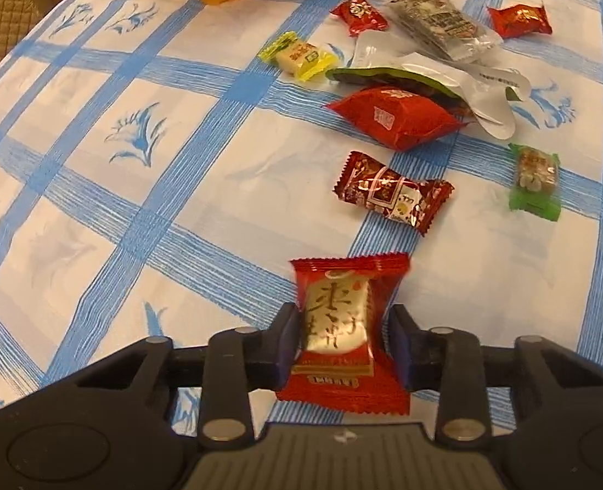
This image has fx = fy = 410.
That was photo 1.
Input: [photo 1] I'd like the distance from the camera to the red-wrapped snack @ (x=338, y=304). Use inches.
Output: Its depth is about 5.8 inches.
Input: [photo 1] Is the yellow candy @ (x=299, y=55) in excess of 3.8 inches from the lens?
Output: Yes
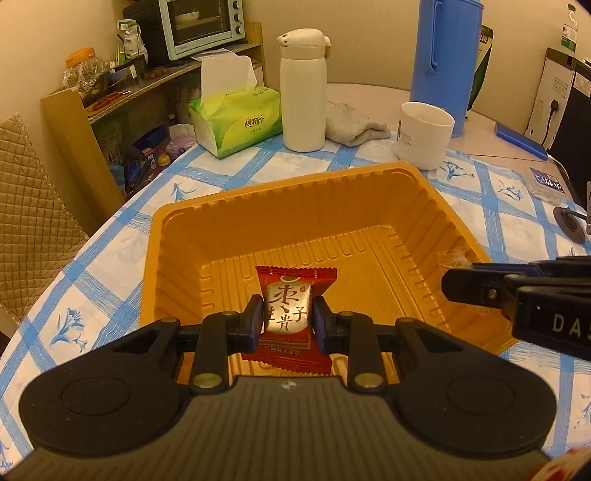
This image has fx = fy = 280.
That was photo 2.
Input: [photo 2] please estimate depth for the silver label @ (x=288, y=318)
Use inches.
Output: It's about 5.3 inches away.
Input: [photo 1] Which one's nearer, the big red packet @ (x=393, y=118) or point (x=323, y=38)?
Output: The big red packet @ (x=393, y=118) is the nearer one.
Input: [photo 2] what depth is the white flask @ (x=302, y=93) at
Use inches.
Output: Somewhere near 13.9 inches.
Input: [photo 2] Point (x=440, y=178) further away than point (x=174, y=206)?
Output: Yes
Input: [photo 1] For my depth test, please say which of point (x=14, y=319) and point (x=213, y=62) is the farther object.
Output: I think point (x=213, y=62).
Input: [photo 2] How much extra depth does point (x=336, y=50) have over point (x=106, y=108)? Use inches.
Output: Roughly 15.2 inches.
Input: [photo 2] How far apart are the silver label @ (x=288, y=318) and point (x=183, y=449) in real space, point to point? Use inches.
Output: They're about 3.9 inches apart.
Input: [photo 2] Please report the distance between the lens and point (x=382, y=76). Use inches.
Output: Estimated at 38.0 inches.
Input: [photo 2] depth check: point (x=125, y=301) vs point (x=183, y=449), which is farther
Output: The farther one is point (x=125, y=301).
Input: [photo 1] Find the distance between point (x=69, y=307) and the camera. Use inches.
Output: It's 8.1 inches away.
